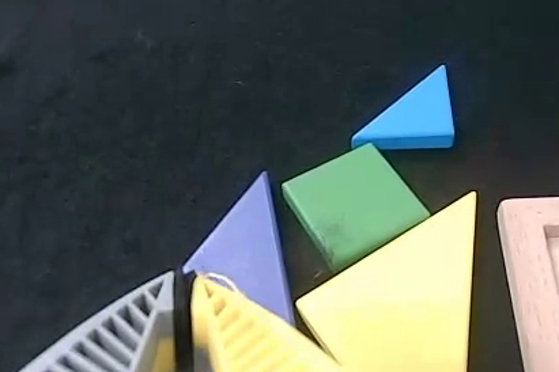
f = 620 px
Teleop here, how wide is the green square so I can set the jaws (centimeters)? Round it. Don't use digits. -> four centimetres
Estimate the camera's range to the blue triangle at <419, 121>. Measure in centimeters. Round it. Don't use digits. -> twenty-one centimetres
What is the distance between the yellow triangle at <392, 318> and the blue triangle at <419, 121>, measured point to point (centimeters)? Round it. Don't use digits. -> seven centimetres
